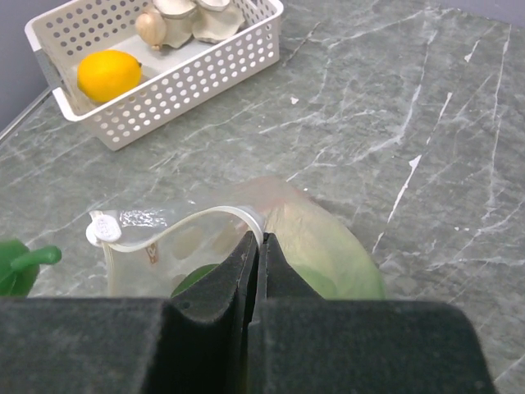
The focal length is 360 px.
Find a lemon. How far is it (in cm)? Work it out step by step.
Position in the image: (108, 74)
Edge pixels: (78, 88), (136, 59)
Size in pixels = √((136 - 78)² + (88 - 59)²) = 65 px
Real size ≈ 8.7 cm
Distance = focal length × real size / size in pixels = 360 × 8.7 / 65 = 48.2 cm
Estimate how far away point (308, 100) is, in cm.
48.4
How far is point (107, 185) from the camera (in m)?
0.453
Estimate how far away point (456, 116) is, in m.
0.454
